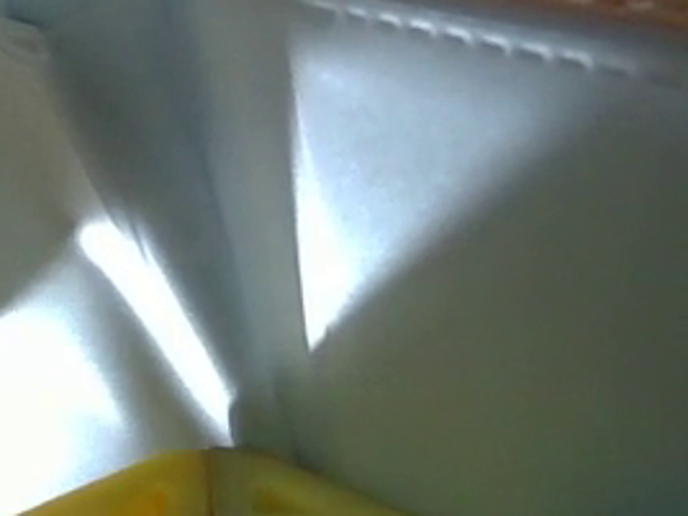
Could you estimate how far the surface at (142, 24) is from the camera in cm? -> 7.1 centimeters.
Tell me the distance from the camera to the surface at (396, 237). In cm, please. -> 6.8 centimeters.
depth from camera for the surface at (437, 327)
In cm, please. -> 7.0 centimeters.
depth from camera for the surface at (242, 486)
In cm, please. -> 8.4 centimeters.
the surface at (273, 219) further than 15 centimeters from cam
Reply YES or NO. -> NO.
